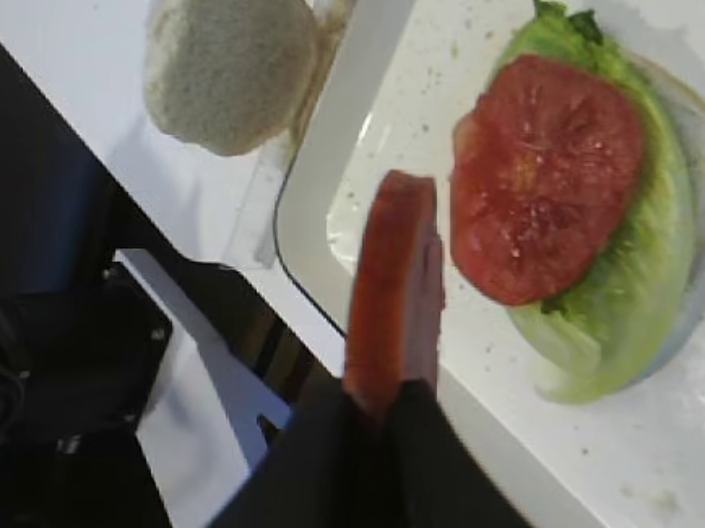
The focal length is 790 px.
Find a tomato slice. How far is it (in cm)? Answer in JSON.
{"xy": [549, 148], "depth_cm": 25.1}
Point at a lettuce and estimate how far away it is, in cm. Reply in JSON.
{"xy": [603, 328], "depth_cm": 25.6}
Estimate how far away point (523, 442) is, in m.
0.302
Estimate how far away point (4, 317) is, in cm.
47.9
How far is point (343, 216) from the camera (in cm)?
37.1
